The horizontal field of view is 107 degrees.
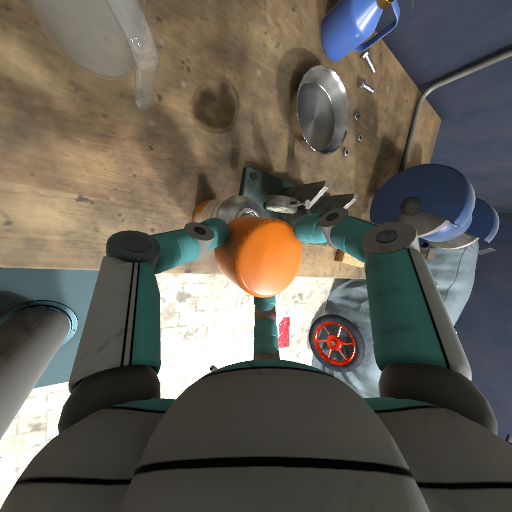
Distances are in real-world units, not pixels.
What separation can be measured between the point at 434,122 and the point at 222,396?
104.0 cm

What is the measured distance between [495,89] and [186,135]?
2.956 feet

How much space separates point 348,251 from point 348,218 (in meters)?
0.021

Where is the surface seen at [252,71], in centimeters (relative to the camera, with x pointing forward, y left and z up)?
(32.8, 0.6, 32.2)

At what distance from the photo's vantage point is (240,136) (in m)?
0.340

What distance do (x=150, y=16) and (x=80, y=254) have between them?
0.333m

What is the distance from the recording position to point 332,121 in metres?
0.424

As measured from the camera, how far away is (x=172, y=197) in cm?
30.4

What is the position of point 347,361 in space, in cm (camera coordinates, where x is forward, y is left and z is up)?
(167.6, -81.6, -94.1)

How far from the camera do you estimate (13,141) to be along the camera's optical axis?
214 millimetres

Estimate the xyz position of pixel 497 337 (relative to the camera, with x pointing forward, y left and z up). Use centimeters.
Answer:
(161.3, -207.2, -69.9)

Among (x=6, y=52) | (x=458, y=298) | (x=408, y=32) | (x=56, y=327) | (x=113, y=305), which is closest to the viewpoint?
(x=113, y=305)

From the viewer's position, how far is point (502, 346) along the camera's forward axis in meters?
1.588

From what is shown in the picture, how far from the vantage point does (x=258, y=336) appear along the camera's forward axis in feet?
0.537

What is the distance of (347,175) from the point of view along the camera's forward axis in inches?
19.71

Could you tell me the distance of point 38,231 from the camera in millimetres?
237

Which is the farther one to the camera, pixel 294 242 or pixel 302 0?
pixel 302 0

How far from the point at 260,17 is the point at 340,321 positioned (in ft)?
6.265

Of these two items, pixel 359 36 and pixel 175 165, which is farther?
pixel 359 36

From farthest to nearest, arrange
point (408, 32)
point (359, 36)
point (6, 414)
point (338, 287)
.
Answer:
1. point (338, 287)
2. point (408, 32)
3. point (6, 414)
4. point (359, 36)

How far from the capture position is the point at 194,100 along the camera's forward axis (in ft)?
0.963

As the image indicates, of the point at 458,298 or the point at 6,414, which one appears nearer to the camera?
the point at 6,414

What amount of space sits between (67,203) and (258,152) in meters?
0.306
